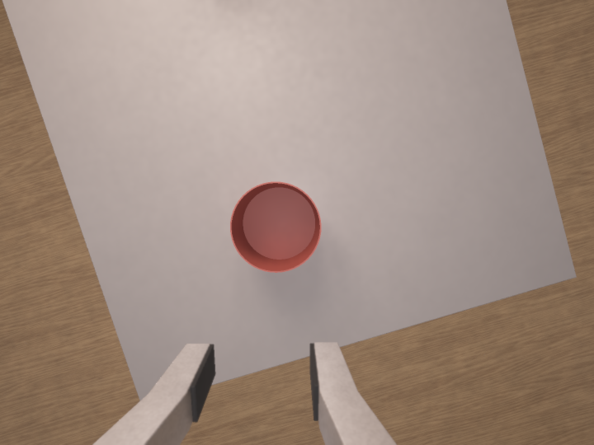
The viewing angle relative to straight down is 3°.
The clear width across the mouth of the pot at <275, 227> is 111 millimetres.
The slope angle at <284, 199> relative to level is 0°.
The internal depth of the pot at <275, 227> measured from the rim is 80 millimetres.
